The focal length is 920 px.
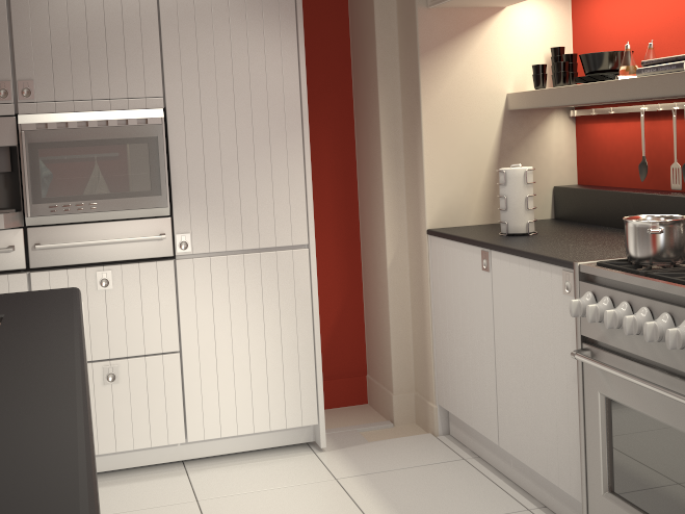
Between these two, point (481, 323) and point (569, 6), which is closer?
point (481, 323)

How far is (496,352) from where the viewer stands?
3870 millimetres

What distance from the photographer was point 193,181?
13.4 ft

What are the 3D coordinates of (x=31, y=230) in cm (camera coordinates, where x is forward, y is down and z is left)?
(392, -11, 133)

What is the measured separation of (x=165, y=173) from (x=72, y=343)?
1.93 metres

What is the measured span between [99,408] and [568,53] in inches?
111

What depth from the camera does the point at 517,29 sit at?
177 inches

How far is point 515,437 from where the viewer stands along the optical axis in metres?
3.78

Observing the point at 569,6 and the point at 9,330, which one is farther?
the point at 569,6

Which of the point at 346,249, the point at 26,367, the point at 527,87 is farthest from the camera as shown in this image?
the point at 346,249

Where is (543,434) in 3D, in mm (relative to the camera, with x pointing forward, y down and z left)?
(3546, 665, -755)

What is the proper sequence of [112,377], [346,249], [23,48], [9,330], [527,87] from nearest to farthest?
[9,330]
[23,48]
[112,377]
[527,87]
[346,249]

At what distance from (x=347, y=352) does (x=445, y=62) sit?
1.72 metres

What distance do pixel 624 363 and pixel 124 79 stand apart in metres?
2.37

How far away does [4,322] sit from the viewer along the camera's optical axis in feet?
8.23

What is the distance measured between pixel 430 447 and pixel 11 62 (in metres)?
2.57

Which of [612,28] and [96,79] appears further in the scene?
[612,28]

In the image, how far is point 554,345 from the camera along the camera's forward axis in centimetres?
339

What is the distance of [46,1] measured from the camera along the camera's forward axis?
3.83 m

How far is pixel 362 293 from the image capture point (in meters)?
5.16

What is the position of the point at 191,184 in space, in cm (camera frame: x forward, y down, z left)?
(409, -32, 67)

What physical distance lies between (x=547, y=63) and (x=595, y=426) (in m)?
2.08

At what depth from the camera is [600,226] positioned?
13.8ft
